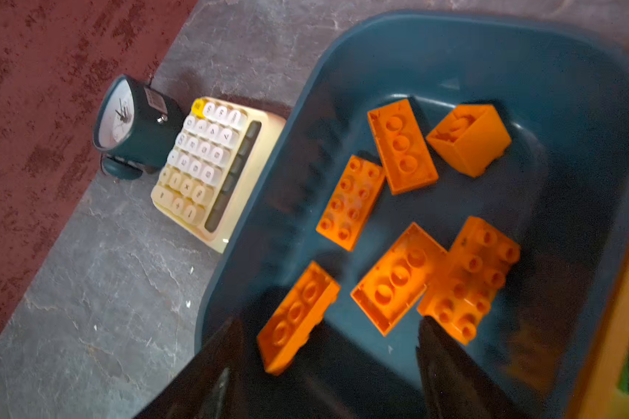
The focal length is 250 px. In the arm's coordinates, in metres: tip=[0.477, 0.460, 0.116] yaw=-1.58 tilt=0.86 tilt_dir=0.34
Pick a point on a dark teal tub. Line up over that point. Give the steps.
Dark teal tub: pixel (595, 93)
Spot straight below the gripper: (369, 314)
Error right in the image ≈ 0.119 m
Error up in the image ≈ 0.096 m
Image right, in the arm's axes = (cos(yaw), sin(yaw)) = (cos(-1.58), sin(-1.58)) = (-0.009, -1.000)
Image up, in the arm's axes = (-sin(yaw), cos(yaw)) = (1.000, -0.009)
Move = error right * image right + error up * image up = 0.119 * (-0.009, -1.000) + 0.096 * (1.000, -0.009) = (0.095, -0.120) m
Target = tip + move = (0.477, 0.460) + (0.095, -0.120) = (0.572, 0.340) m
Length of the move = sqrt(0.095^2 + (-0.120)^2) = 0.153 m
Lined up to begin with (within 0.02 m)? 0.153 >= 0.02, so no
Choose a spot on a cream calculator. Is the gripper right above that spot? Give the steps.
Cream calculator: pixel (211, 170)
Spot straight below the gripper: (369, 314)
Error right in the image ≈ -0.140 m
Error up in the image ≈ 0.112 m
Image right, in the arm's axes = (cos(yaw), sin(yaw)) = (cos(-1.58), sin(-1.58)) = (-0.009, -1.000)
Image up, in the arm's axes = (-sin(yaw), cos(yaw)) = (1.000, -0.009)
Move = error right * image right + error up * image up = -0.140 * (-0.009, -1.000) + 0.112 * (1.000, -0.009) = (0.113, 0.139) m
Target = tip + move = (0.477, 0.460) + (0.113, 0.139) = (0.590, 0.599) m
Length of the move = sqrt(0.113^2 + 0.139^2) = 0.179 m
Lined up (within 0.02 m)? 0.179 >= 0.02, so no
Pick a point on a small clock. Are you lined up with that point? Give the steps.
Small clock: pixel (130, 127)
Spot straight below the gripper: (369, 314)
Error right in the image ≈ -0.216 m
Error up in the image ≈ 0.152 m
Image right, in the arm's axes = (cos(yaw), sin(yaw)) = (cos(-1.58), sin(-1.58)) = (-0.009, -1.000)
Image up, in the arm's axes = (-sin(yaw), cos(yaw)) = (1.000, -0.009)
Move = error right * image right + error up * image up = -0.216 * (-0.009, -1.000) + 0.152 * (1.000, -0.009) = (0.154, 0.215) m
Target = tip + move = (0.477, 0.460) + (0.154, 0.215) = (0.631, 0.675) m
Length of the move = sqrt(0.154^2 + 0.215^2) = 0.264 m
Lined up (within 0.02 m)? 0.264 >= 0.02, so no
